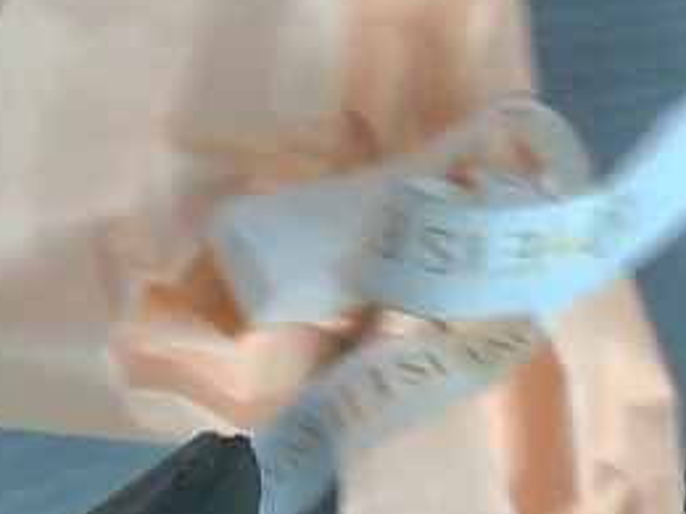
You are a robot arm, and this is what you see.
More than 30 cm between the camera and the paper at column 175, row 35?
Nope.
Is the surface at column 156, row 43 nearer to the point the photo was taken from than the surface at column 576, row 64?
Yep.
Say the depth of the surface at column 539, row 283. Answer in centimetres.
~24.7 cm.
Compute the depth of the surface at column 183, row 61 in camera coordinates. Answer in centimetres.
~24.7 cm.
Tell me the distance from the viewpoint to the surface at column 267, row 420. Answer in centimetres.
~27.8 cm.
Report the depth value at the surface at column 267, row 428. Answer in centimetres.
~27.8 cm.
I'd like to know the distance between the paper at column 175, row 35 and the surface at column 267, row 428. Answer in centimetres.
~10.2 cm.
